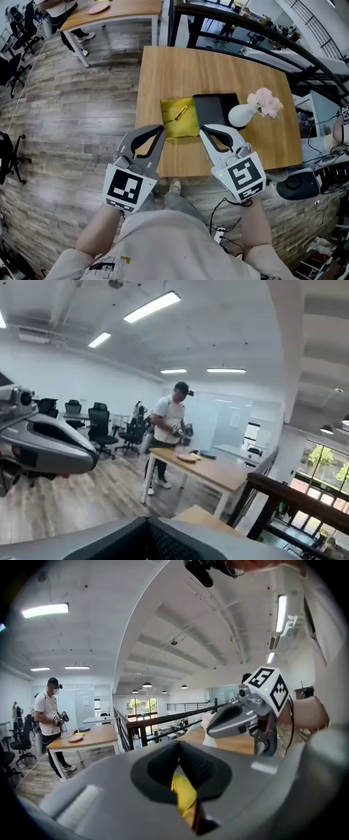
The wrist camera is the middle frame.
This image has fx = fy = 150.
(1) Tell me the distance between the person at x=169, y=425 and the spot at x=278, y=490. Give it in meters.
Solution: roughly 1.514 m
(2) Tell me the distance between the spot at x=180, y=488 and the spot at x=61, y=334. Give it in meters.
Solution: roughly 5.201 m
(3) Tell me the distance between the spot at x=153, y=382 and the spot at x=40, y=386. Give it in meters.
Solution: roughly 4.877 m
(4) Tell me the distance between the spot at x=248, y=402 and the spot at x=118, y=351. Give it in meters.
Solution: roughly 5.238 m
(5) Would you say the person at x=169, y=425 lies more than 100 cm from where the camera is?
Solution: yes
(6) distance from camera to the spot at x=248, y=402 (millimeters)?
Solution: roughly 5241 mm
